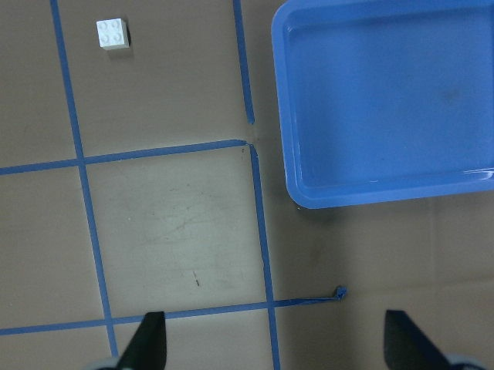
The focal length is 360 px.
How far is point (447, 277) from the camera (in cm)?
51.9
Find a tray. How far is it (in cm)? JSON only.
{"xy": [384, 81], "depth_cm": 48.2}
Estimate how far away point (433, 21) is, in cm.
47.1
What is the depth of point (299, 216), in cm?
51.0
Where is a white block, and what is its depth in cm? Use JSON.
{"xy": [112, 30], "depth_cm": 47.0}
